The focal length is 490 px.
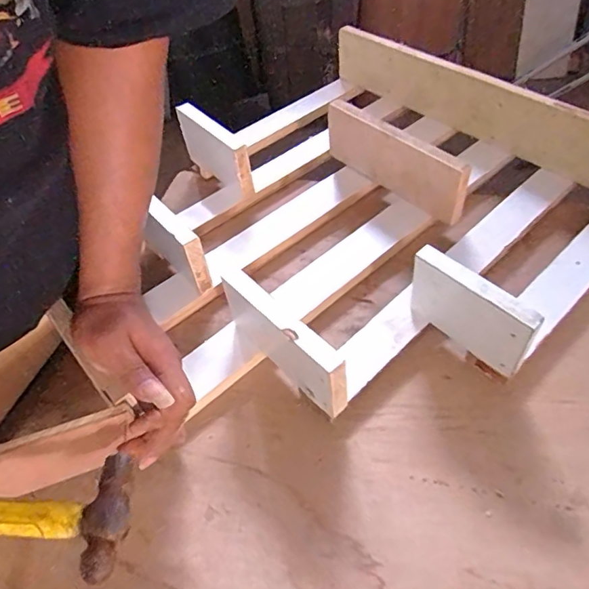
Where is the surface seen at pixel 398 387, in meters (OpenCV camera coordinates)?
(0.098, 0.086, 0.469)

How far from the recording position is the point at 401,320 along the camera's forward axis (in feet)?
1.596

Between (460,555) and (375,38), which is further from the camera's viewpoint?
(375,38)

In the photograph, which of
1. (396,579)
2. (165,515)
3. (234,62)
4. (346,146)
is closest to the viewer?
(396,579)

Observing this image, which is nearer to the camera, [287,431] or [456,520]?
[456,520]

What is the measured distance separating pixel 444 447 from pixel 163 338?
257 mm

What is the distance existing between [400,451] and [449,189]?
0.273 metres

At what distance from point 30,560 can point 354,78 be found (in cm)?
71.2

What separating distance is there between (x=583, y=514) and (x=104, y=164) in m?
0.466

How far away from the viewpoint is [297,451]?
0.448 m

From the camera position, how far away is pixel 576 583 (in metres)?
0.371

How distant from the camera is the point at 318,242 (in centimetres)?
59.0

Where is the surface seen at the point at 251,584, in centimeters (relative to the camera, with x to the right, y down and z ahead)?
(-3.2, 21.6, 38.9)

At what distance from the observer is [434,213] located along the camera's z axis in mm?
564

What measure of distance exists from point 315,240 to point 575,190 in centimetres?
32.8

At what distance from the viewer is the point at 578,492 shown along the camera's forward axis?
1.320ft

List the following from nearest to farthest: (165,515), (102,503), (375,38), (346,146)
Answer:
(102,503) → (165,515) → (346,146) → (375,38)

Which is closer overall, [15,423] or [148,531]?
[148,531]

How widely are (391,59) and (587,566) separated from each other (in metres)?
0.625

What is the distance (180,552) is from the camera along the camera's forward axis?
405 mm

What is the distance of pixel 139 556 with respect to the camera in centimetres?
40.5

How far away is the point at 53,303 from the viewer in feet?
1.440

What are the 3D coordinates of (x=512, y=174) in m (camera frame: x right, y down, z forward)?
(0.287, -0.159, 0.634)
